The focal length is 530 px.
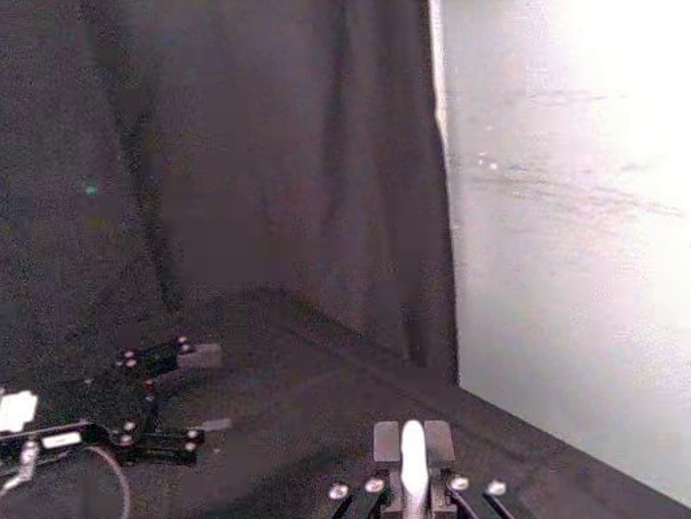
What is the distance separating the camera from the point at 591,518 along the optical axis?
383 mm

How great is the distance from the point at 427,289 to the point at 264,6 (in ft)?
1.762

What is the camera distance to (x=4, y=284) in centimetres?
76.5

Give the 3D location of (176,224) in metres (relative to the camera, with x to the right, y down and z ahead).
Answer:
(-0.267, -0.056, 0.848)

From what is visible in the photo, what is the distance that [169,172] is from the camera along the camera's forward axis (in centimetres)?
81.6

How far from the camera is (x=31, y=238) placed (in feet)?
2.498

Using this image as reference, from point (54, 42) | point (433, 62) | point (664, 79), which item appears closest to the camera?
point (664, 79)

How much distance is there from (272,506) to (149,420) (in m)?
0.132

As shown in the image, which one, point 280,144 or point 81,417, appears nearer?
point 81,417

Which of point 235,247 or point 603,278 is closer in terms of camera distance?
point 603,278

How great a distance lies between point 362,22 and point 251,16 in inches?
6.81

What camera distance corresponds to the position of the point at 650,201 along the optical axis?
64.0 cm

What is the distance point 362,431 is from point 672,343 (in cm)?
44.0

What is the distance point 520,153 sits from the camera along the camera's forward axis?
2.559ft

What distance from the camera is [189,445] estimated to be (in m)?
0.371

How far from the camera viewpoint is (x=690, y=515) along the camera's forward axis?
1.216 ft

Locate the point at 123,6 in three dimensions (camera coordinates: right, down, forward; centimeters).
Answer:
(-30.2, -34.6, 71.9)

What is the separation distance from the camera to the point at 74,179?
76.0 centimetres

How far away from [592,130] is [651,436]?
1.434 feet

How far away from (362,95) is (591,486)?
0.655 meters

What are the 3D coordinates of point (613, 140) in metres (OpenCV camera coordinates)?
(0.347, -0.154, 0.655)

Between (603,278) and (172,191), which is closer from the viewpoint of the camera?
(603,278)

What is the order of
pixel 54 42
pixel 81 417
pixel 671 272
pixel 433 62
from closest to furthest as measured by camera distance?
pixel 81 417 < pixel 671 272 < pixel 54 42 < pixel 433 62
